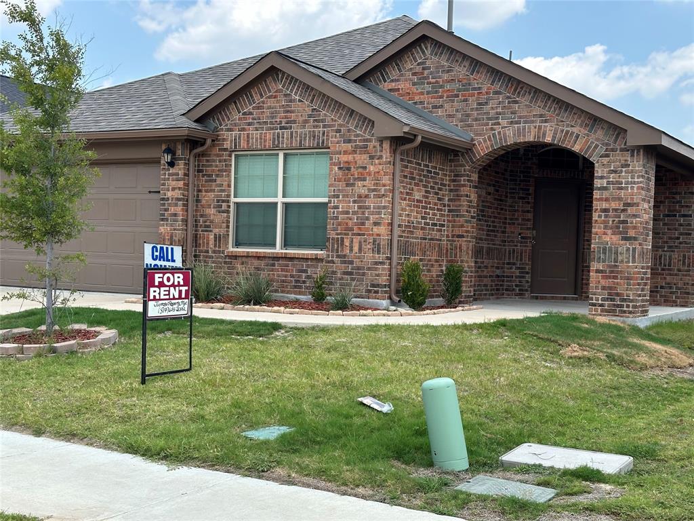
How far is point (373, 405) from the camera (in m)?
7.64
